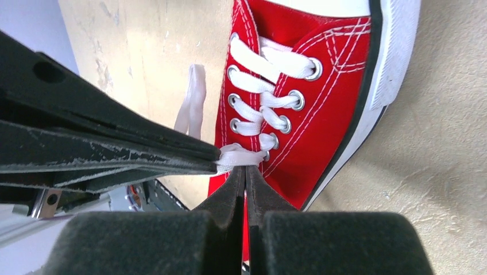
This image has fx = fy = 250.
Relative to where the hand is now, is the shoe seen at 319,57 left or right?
right
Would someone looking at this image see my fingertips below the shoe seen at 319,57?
yes
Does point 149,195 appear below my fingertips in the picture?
yes
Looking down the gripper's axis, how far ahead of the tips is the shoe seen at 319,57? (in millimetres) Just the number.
8
